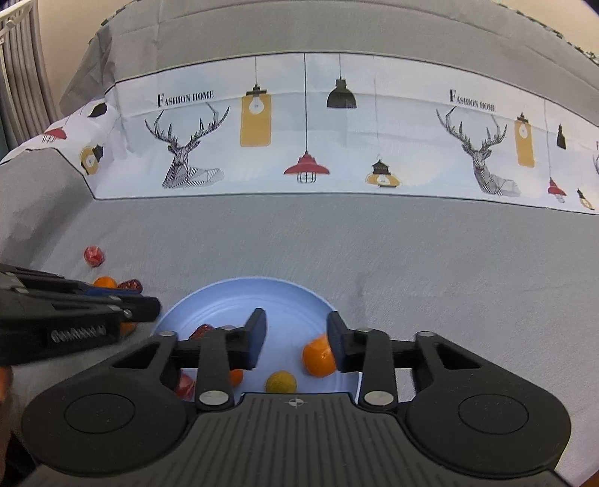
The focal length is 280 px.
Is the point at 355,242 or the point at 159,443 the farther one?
the point at 355,242

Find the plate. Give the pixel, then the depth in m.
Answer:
(262,296), 0.292 m

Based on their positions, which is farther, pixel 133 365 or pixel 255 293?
pixel 255 293

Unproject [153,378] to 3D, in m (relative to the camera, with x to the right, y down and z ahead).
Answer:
(-0.037, 0.033, 0.061)

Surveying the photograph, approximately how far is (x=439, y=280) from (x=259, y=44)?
530mm

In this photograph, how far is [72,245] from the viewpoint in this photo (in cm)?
37.0

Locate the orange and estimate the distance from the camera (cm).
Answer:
(318, 355), 22.4 cm

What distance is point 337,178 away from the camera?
1.564ft

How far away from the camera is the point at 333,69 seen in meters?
0.464

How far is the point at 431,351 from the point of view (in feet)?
0.253

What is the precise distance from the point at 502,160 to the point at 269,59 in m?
0.537

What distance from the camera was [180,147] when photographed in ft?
1.714

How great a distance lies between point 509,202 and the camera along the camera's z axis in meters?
0.437

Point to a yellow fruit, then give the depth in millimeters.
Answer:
[281,381], 214 millimeters

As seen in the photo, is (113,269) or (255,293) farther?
(113,269)

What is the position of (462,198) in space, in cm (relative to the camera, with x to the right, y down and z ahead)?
(30.3, -9.5, 44.3)

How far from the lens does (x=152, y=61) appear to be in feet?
1.467

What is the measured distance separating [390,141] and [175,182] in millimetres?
418

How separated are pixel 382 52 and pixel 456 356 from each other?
0.576 meters

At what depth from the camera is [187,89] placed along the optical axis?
48.7cm
